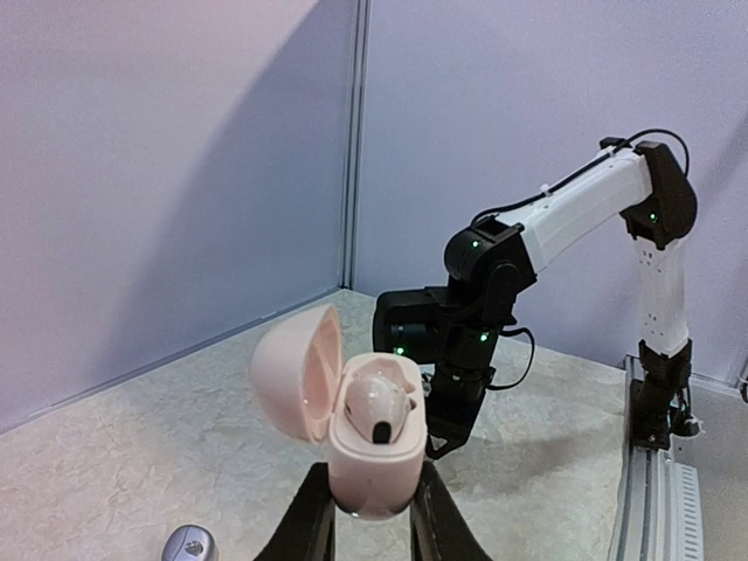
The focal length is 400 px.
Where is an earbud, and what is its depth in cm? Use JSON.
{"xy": [378, 403], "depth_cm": 7.7}
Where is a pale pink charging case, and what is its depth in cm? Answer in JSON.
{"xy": [299, 379], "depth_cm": 7.3}
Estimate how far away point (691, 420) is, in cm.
48.8
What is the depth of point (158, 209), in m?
0.587
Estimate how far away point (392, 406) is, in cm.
7.7
